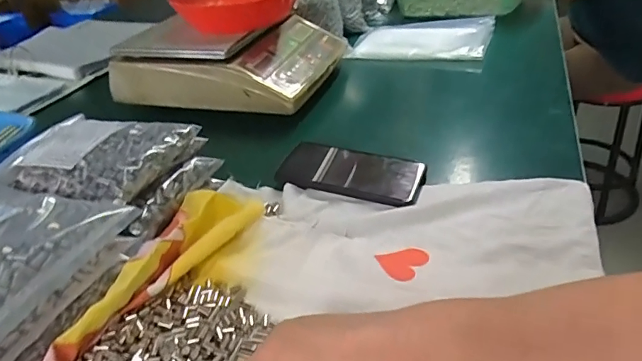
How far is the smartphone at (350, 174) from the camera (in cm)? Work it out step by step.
Edges: (282, 161), (421, 187)
Real size across the line of sight ~ 16.2 cm
Apparent size = sqrt((421 - 282)**2 + (187 - 161)**2) = 141 px
Focal length ~ 460 px
Depth = focal length * real size / apparent size = 460 * 16.2 / 141 = 52.9 cm
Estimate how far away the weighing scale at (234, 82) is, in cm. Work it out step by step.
Edges: (116, 102), (348, 46)
Real size across the line of sight ~ 41.5 cm
Apparent size = sqrt((348 - 116)**2 + (102 - 46)**2) = 239 px
Depth = focal length * real size / apparent size = 460 * 41.5 / 239 = 79.9 cm
